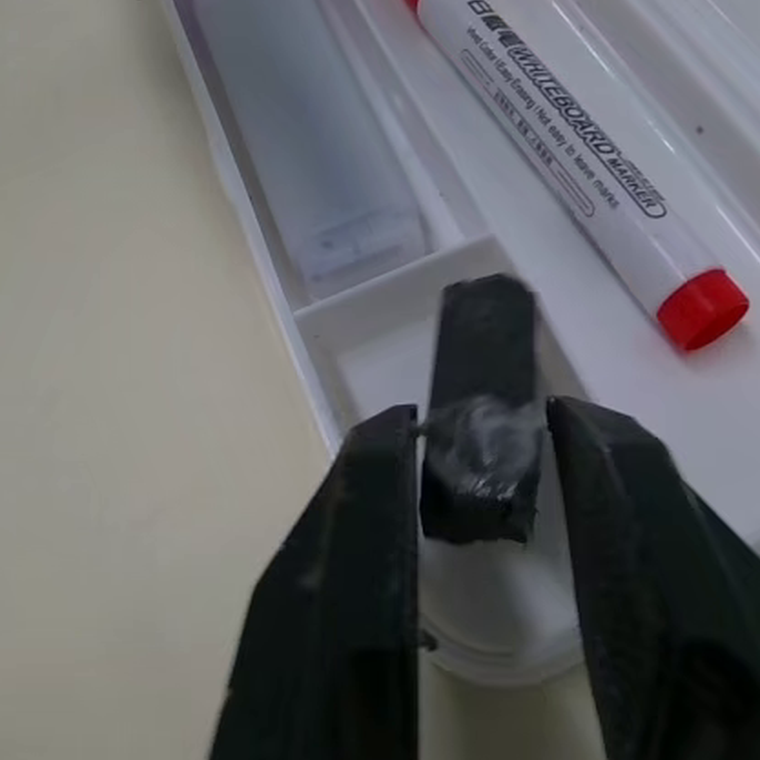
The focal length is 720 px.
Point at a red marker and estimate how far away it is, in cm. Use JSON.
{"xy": [666, 267], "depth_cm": 12.4}
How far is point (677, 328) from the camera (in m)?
0.124
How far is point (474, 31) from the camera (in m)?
0.153
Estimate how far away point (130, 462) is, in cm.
13.2
